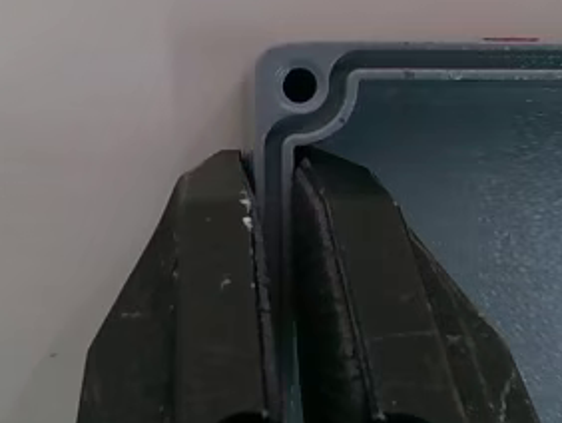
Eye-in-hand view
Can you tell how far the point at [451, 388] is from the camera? 6.5 cm.
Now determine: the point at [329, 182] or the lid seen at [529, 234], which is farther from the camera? The lid seen at [529, 234].
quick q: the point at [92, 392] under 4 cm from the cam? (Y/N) N.
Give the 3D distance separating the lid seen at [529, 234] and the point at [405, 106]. 2.2 cm.
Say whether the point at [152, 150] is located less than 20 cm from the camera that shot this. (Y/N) Y.
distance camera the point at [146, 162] 11.0 cm.
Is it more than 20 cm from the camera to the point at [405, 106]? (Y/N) N.
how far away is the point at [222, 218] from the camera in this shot 7.7 cm.
